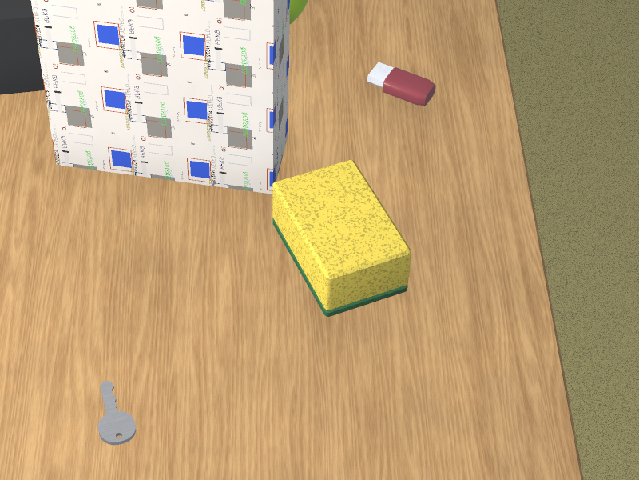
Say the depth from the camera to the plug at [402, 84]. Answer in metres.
1.100 m
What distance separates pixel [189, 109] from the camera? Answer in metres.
0.989 m
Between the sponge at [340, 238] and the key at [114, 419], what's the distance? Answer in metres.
0.187 m
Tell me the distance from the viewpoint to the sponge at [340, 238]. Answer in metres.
0.956 m
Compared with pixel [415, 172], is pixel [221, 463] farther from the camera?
no
